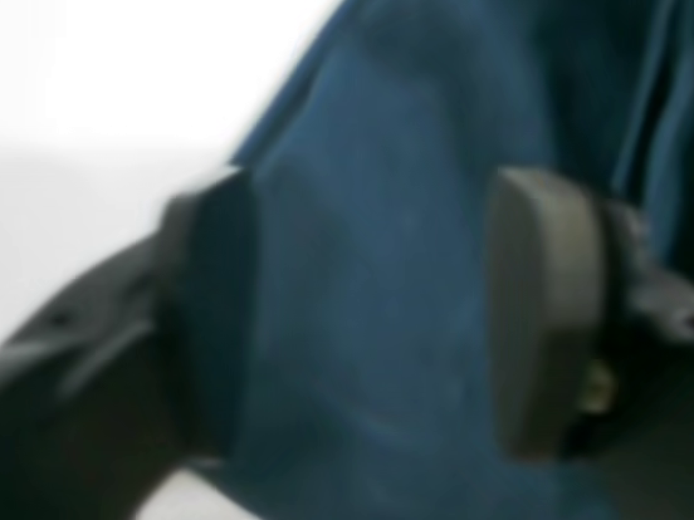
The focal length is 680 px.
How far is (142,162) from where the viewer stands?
17.6 cm

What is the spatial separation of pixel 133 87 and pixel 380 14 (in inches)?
2.59

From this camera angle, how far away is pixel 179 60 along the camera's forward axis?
0.572 ft

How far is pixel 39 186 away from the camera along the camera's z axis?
0.567ft

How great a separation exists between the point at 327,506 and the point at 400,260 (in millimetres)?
72

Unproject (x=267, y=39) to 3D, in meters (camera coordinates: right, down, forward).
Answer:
(-0.020, -0.057, 0.176)

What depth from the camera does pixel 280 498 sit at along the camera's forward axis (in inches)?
7.51

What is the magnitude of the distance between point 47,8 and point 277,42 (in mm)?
55

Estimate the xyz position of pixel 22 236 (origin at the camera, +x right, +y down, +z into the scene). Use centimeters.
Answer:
(-8.0, -0.6, 17.3)

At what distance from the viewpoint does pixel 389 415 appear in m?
0.194

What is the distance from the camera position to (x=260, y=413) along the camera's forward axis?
0.615 ft

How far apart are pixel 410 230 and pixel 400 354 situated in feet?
0.116

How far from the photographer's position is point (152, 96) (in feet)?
0.573

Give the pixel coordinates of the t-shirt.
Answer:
(578, 48)

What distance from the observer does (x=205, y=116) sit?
177 millimetres
